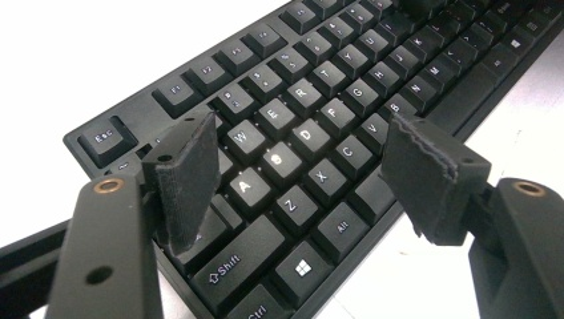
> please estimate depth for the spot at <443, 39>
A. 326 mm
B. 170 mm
B.
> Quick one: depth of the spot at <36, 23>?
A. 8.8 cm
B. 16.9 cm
B.
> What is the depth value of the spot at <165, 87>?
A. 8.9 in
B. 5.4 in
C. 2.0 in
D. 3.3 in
B.
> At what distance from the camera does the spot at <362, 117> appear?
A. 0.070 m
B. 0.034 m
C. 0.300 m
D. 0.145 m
D.
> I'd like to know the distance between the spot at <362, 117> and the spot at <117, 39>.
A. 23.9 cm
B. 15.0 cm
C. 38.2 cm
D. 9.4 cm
B.
